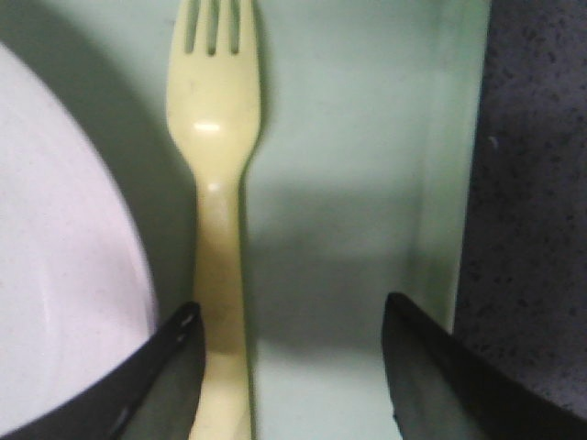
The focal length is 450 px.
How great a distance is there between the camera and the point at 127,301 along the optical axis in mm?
125

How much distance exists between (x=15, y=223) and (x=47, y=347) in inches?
1.58

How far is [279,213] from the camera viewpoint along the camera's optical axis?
135 mm

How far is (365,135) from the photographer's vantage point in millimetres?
130

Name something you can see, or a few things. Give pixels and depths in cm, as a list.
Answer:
- fork (219, 183): 12.5 cm

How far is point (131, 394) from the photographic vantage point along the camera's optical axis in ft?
0.241

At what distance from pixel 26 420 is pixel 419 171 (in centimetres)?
14.4

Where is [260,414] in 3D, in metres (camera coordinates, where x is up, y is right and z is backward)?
(-0.064, -0.010, -0.143)

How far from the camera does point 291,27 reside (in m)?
0.128

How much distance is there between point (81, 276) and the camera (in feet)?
0.429

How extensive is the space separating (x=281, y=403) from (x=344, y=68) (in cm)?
10.3

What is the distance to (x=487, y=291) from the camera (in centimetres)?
13.5

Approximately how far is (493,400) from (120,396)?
5.8 centimetres

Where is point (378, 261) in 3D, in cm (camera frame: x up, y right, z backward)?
(-1.6, 2.6, -13.4)

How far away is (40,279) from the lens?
13.8 cm
